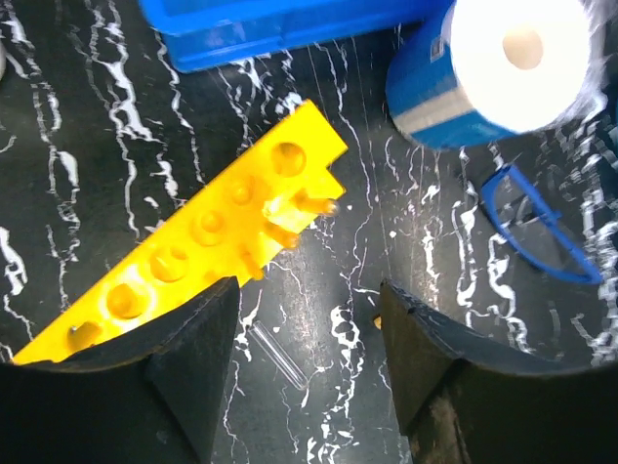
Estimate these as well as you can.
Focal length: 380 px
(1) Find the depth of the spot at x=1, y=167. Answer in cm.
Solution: approx. 28.1 cm
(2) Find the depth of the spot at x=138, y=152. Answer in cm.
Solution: approx. 30.0 cm
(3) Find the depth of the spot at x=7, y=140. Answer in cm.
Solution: approx. 28.0 cm
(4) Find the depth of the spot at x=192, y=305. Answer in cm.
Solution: approx. 10.9 cm
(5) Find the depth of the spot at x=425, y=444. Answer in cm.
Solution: approx. 8.9 cm
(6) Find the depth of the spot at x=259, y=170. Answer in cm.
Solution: approx. 23.2 cm
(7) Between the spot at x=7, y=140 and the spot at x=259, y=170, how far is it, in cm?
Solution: approx. 20.1 cm
